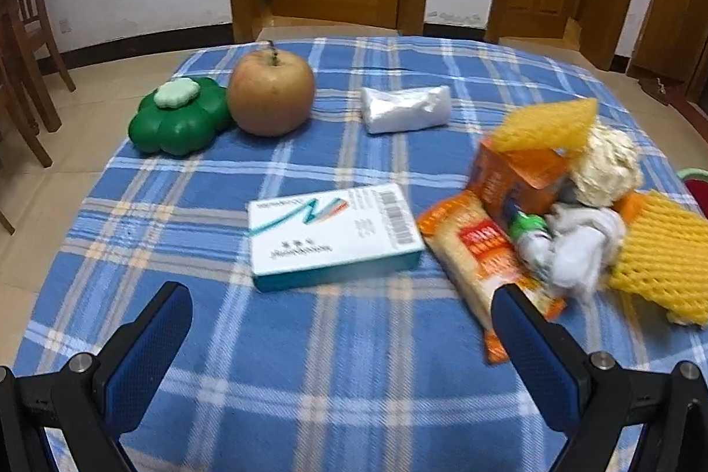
Which way should the camera pan to bring the green flower-shaped container at (188, 130) to the middle of the frame: right or left?
A: left
B: right
A
Using clock directions with 12 straight ahead, is the green flower-shaped container at (188, 130) nearer 9 o'clock or 3 o'clock for someone in front of the camera facing it?
A: 3 o'clock
B: 9 o'clock
A
